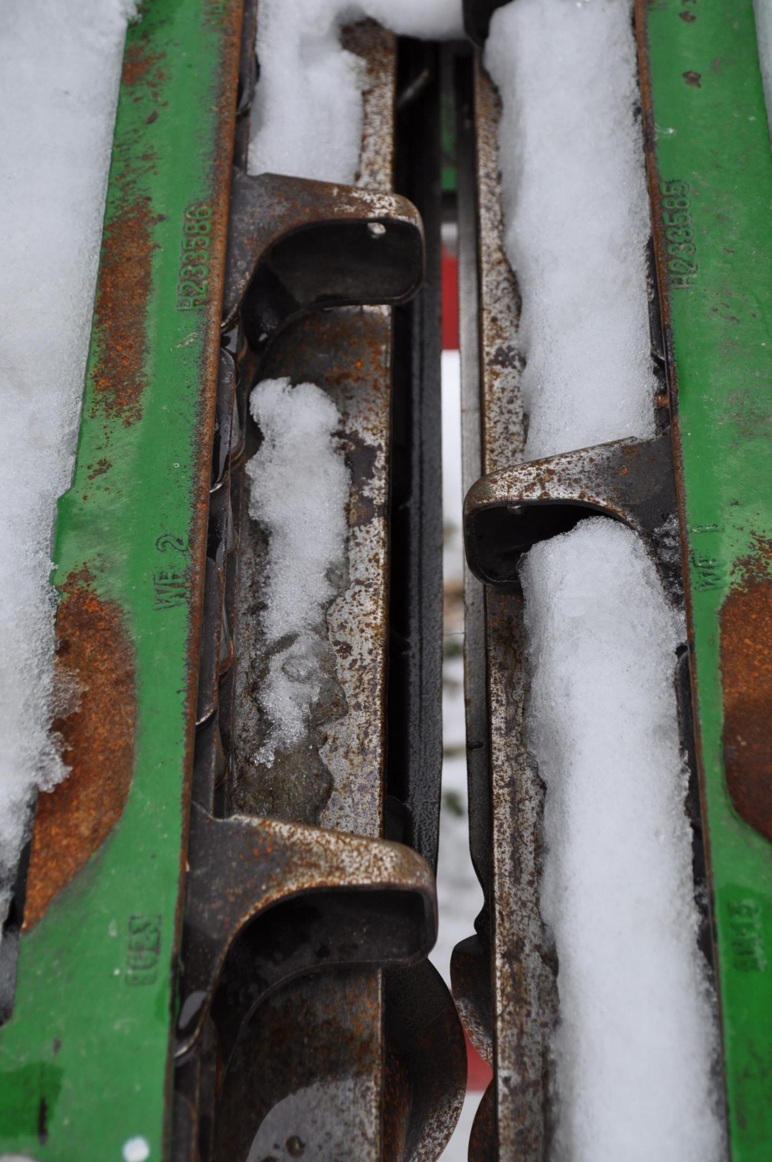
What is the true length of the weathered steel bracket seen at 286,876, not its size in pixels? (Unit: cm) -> 7.1 cm
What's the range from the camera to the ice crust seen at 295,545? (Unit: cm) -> 56.7 cm
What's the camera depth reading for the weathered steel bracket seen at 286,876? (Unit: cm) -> 45.7 cm
